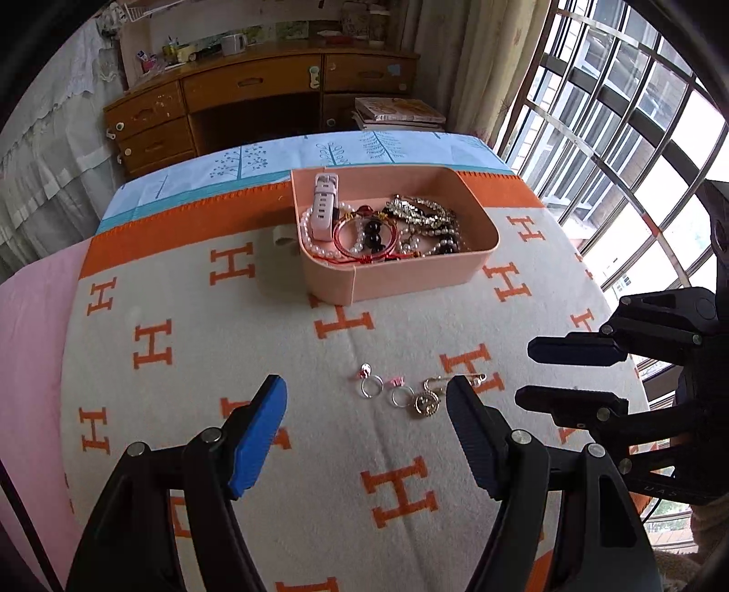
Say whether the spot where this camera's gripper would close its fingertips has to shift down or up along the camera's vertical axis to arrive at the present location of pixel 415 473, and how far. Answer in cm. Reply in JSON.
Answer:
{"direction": "down", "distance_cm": 8.1}

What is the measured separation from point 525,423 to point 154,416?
0.304 m

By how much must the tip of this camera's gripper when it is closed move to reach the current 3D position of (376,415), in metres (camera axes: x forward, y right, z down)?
(0.060, 0.010, 0.041)

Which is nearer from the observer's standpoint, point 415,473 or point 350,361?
point 415,473

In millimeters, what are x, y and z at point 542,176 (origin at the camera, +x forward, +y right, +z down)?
(1094, 914, -676)

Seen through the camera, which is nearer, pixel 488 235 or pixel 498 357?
pixel 498 357

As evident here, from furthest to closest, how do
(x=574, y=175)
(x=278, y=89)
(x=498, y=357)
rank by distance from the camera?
(x=574, y=175), (x=278, y=89), (x=498, y=357)

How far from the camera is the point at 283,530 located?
14.2 cm

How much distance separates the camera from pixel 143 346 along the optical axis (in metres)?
0.193

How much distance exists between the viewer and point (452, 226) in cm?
27.1

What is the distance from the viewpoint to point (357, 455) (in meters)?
0.175

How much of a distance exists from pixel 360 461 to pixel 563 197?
1.802 metres

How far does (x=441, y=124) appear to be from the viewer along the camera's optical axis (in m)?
0.722

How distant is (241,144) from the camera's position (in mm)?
1045

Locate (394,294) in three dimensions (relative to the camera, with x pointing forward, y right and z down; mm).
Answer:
(238, 27, -13)

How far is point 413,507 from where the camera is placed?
158mm

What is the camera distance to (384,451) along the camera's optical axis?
17.8 cm

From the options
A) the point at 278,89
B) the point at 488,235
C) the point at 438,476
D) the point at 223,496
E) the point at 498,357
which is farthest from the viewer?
the point at 278,89

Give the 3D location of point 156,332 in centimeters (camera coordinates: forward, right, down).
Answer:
(20.1, -18.5, 2.1)

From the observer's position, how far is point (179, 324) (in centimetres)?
20.8

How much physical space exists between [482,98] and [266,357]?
746 mm

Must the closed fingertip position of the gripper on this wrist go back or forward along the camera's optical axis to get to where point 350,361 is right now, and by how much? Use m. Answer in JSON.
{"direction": "forward", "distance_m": 0.078}

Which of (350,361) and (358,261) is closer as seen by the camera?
(350,361)

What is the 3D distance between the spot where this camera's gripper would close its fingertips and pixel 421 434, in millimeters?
89

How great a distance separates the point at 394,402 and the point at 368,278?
3.66 inches

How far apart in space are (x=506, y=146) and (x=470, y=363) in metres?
0.929

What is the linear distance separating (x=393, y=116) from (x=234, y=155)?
529 millimetres
